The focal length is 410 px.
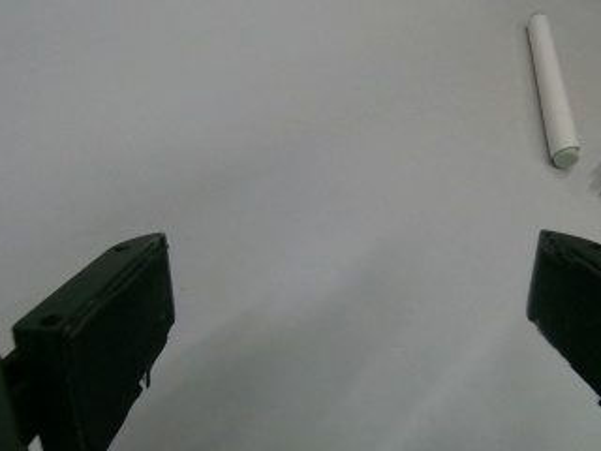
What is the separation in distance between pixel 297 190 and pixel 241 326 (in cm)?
6.1

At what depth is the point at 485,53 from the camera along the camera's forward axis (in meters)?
0.251

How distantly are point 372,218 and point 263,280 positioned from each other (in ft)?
0.170

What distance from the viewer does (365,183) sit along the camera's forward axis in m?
0.174

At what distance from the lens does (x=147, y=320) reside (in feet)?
0.264

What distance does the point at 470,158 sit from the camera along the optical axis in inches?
7.57

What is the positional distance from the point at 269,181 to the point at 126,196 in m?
0.055

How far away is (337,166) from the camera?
0.178 m

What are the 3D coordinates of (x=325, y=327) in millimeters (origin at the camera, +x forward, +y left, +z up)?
(135, -8, -34)

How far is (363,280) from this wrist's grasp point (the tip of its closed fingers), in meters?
0.037

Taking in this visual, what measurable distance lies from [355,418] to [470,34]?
250 millimetres

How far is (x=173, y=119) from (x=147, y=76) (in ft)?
0.112

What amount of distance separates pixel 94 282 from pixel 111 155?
0.112m

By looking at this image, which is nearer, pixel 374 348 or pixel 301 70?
pixel 374 348

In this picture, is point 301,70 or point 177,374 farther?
point 301,70

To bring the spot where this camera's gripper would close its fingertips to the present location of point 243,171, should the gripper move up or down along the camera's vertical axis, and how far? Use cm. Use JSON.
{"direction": "up", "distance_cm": 3.0}

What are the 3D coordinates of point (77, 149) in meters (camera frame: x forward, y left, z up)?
(0.166, 0.090, 0.031)

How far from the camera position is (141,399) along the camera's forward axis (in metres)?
0.116

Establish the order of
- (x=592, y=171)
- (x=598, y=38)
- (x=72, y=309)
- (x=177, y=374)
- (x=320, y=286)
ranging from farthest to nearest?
(x=598, y=38) → (x=592, y=171) → (x=320, y=286) → (x=177, y=374) → (x=72, y=309)

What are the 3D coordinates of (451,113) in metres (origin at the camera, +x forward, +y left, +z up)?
(0.210, -0.079, 0.058)

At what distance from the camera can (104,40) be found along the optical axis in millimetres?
210

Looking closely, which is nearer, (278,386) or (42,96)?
(278,386)

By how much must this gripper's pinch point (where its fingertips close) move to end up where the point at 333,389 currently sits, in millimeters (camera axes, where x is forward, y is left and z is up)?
(10, 2, -42)

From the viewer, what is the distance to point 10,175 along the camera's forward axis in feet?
0.509

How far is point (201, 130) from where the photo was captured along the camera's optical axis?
0.181 metres

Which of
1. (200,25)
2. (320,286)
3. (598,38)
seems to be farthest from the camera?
(598,38)

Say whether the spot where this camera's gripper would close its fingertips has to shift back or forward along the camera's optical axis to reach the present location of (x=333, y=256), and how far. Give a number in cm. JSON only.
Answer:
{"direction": "forward", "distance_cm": 3.8}
